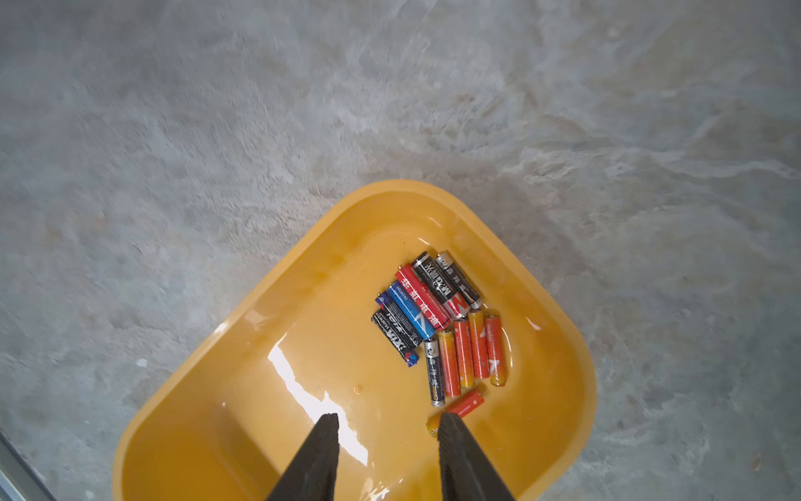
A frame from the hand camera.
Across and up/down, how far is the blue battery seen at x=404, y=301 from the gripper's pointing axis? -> Aligning the claw with the blue battery seen at x=404, y=301 in the tool frame takes 0.4 inches right and 0.9 inches down.
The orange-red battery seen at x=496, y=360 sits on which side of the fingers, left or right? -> Going by the photo, right.
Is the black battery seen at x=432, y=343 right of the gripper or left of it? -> I'd say right.
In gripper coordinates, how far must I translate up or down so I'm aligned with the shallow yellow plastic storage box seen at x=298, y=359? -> It's 2.7 inches down.
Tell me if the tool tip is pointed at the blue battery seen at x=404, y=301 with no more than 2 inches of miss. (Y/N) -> Y
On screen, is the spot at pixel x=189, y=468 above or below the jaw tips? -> The spot at pixel x=189, y=468 appears below the jaw tips in the photo.
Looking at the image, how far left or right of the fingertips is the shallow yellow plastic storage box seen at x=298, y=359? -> Something like 2.7 inches left.
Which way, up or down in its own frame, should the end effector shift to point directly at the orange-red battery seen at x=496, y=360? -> Go down.
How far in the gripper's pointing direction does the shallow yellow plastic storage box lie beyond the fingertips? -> Around 3.9 inches forward.
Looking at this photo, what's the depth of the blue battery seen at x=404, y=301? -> That's 7.8 inches.
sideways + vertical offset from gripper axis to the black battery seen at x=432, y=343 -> It's 1.2 inches right and 1.8 inches down in the gripper's frame.
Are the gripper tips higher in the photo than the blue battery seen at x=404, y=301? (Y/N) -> N.
